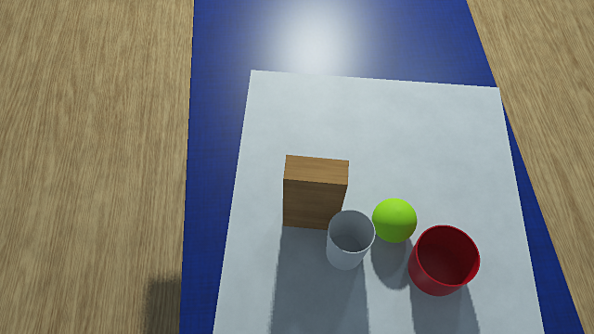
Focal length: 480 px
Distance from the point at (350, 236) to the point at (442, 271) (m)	0.139
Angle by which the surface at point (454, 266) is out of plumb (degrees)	89
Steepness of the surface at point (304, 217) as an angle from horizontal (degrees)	90
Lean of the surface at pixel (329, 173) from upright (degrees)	90
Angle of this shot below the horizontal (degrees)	60
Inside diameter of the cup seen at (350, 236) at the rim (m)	0.059
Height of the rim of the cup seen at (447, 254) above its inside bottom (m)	0.059
